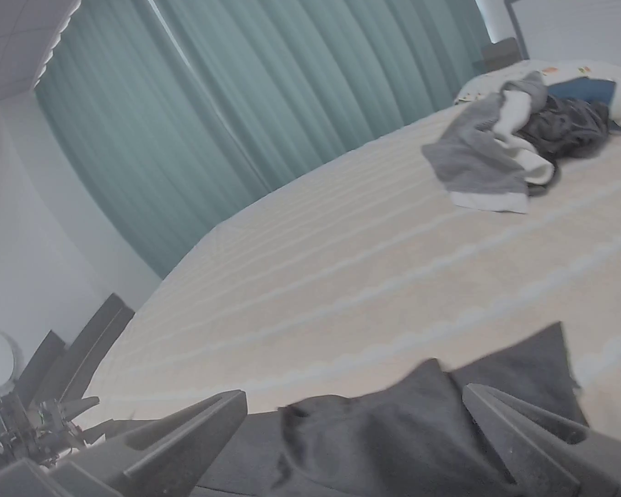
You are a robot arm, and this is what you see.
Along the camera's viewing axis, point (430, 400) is 11.5 cm out.
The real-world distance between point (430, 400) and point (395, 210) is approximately 30.4 cm.
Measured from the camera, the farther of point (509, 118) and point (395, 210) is point (395, 210).
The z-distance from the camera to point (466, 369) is 12.1 cm.
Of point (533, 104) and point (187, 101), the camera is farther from point (187, 101).
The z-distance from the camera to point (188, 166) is 172.8 cm.
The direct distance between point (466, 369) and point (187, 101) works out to 199.0 cm.
